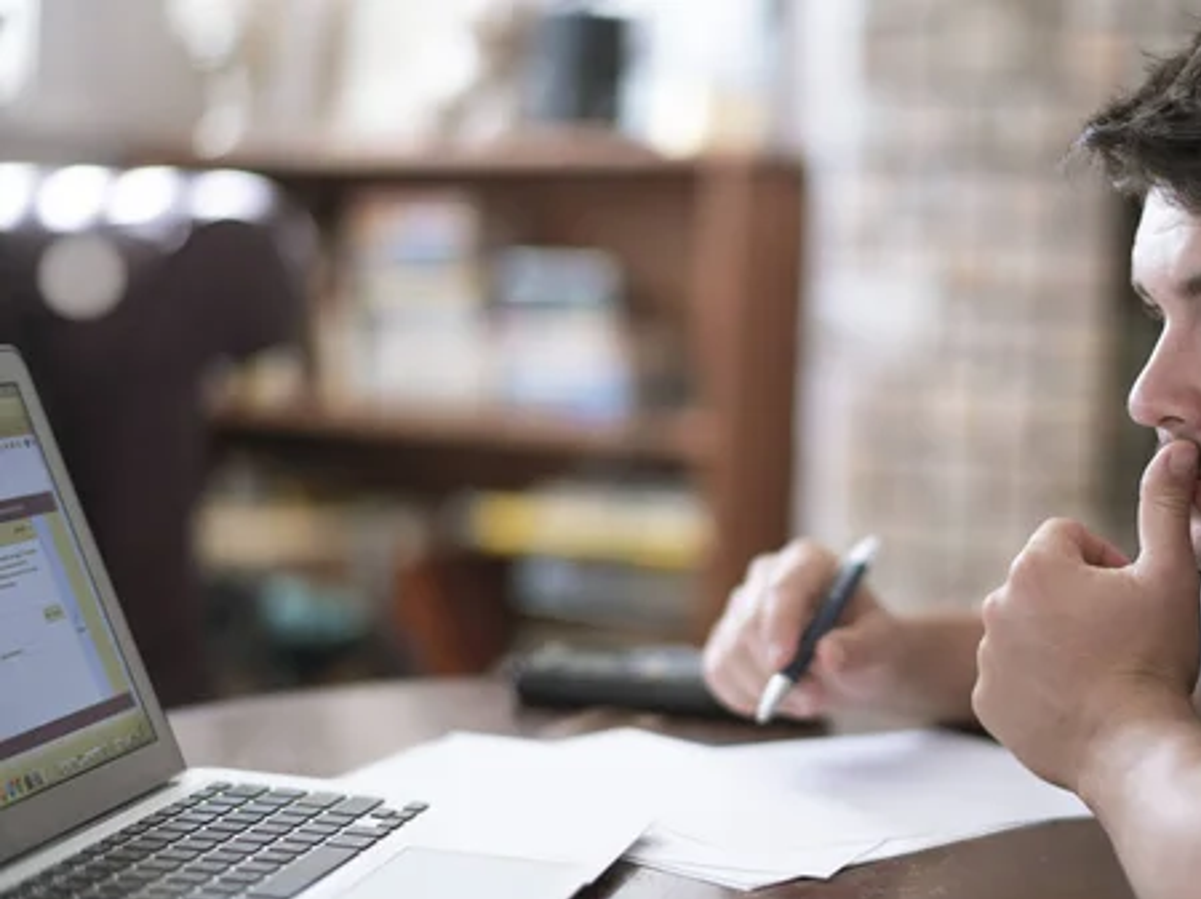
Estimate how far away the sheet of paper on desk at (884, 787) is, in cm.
106.2
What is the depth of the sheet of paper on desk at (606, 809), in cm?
99.1
